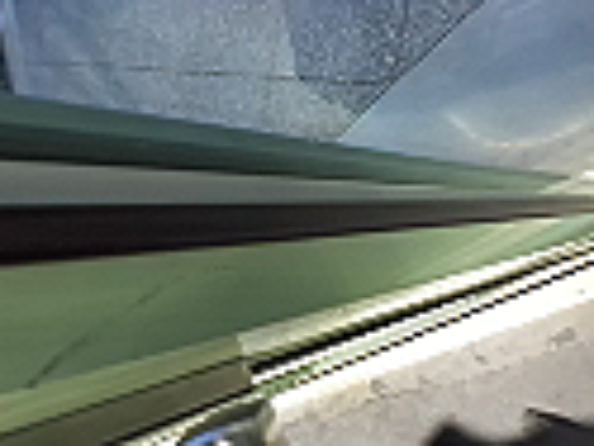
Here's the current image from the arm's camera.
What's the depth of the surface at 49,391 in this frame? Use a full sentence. Relative to the camera, the surface at 49,391 sits at a depth of 19.9 cm.
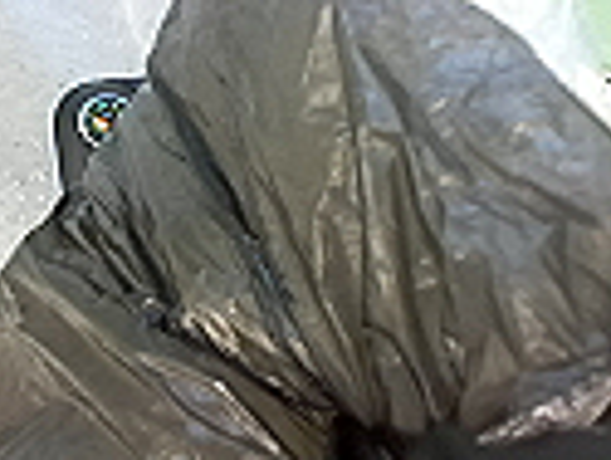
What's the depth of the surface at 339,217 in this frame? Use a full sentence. Relative to the camera, the surface at 339,217 sits at a depth of 12.8 cm.
